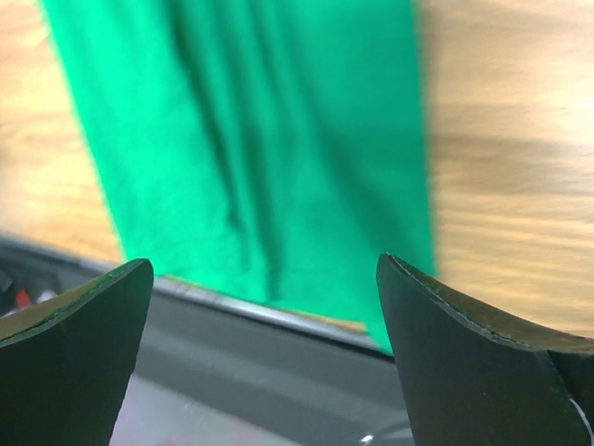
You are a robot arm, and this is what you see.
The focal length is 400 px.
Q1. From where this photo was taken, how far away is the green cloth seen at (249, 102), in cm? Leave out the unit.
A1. 21.2

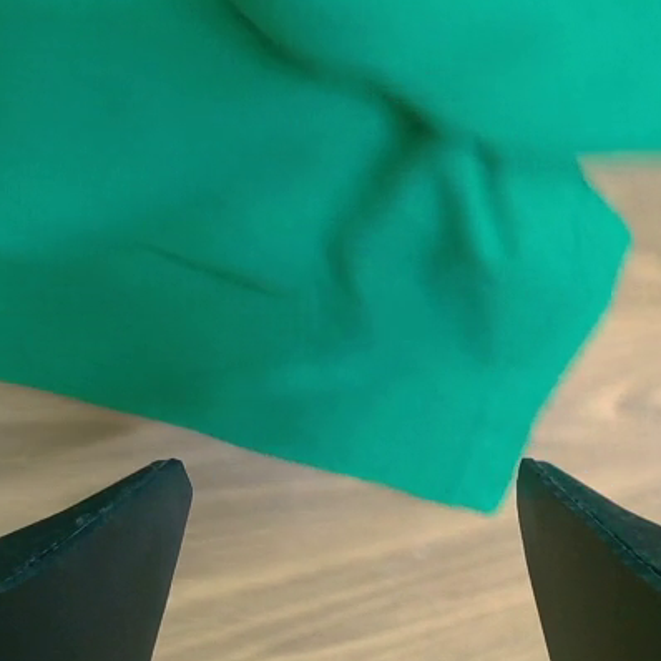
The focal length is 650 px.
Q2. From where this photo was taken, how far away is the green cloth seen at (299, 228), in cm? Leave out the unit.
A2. 15.9

